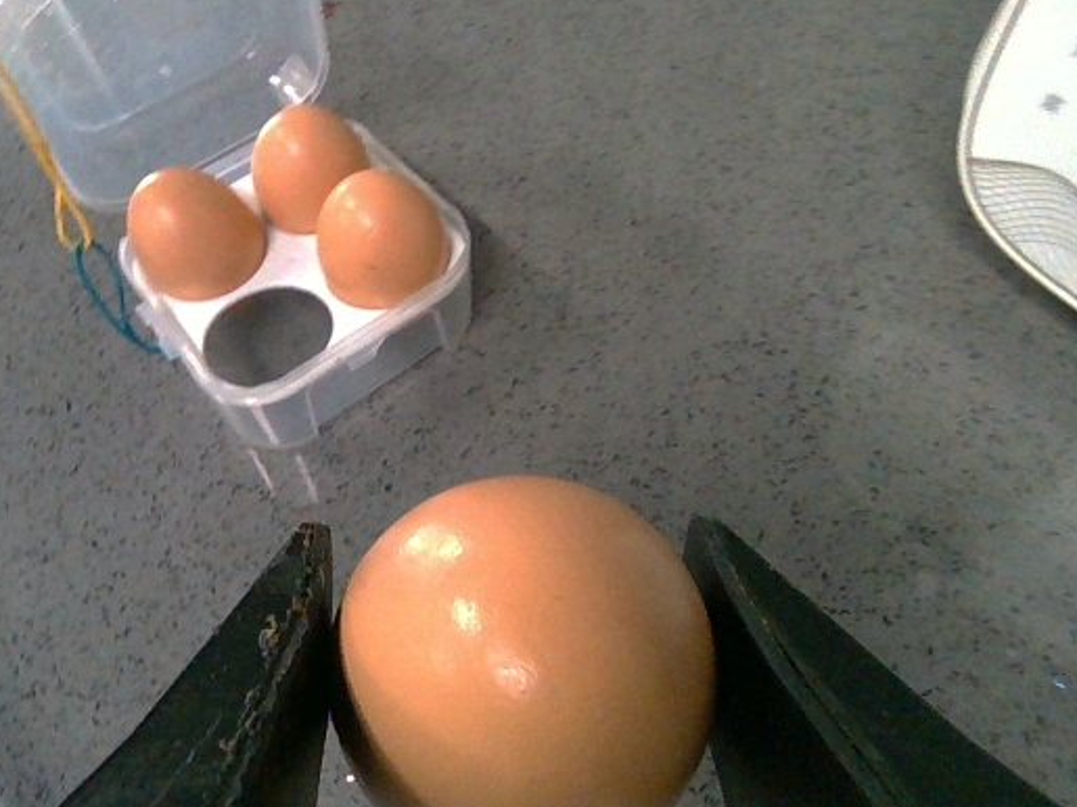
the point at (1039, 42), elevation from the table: 7.7 centimeters
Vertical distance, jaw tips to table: 13.6 centimeters
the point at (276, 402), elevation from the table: 3.0 centimeters
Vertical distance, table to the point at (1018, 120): 5.4 centimeters
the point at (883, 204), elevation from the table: 0.0 centimeters
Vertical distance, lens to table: 23.1 centimeters
